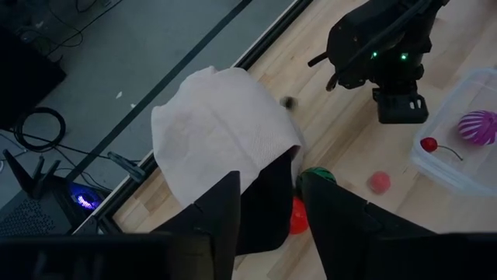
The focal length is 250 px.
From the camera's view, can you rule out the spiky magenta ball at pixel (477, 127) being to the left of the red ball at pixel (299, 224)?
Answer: yes
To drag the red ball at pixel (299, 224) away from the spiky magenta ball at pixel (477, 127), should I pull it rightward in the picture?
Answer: no
